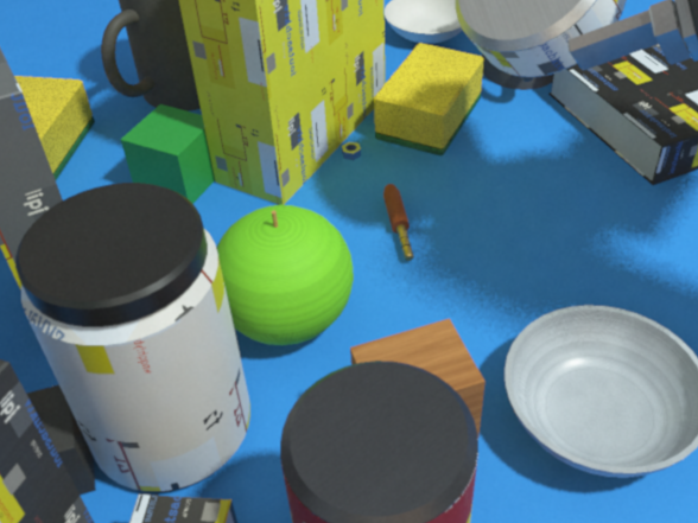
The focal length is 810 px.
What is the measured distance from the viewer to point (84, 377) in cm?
34.6

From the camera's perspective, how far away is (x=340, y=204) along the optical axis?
0.564 metres

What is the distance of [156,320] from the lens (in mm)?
332

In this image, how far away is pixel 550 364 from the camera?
44.6 cm

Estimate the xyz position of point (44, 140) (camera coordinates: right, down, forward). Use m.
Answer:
(-0.211, -0.084, 0.573)

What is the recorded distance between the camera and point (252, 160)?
1.800ft

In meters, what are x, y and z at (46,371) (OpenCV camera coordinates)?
(-0.171, 0.062, 0.472)

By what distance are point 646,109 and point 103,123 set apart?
1.357 feet

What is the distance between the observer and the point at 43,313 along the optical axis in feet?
1.087

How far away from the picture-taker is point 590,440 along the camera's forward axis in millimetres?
416

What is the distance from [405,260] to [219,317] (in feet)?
0.607

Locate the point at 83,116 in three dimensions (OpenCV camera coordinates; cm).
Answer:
(-20.2, -11.0, 62.6)

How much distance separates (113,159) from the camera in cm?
61.1

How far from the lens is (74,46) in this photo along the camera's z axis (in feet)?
2.404

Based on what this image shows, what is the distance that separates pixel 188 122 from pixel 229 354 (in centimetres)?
23.1
